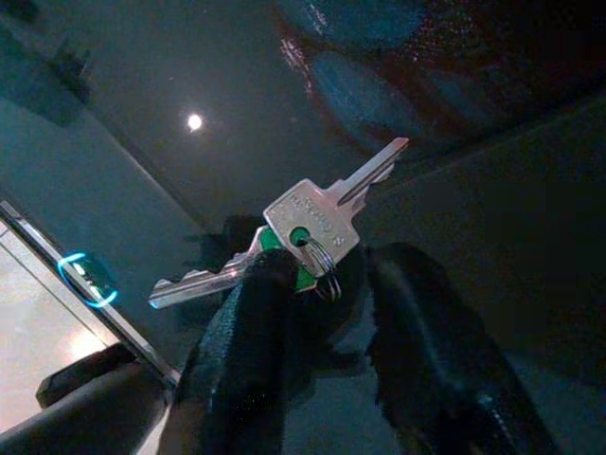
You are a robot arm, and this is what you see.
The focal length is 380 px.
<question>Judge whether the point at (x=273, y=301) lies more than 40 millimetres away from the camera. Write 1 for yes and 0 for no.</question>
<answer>1</answer>
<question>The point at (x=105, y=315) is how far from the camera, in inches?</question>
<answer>Maybe 4.9 inches.</answer>
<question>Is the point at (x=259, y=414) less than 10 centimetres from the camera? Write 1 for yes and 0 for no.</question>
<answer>1</answer>
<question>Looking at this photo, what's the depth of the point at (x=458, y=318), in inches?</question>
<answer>Depth: 2.7 inches.</answer>
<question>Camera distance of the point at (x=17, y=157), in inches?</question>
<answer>Roughly 4.9 inches.</answer>
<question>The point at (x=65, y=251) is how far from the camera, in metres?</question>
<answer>0.125 metres, roughly.</answer>
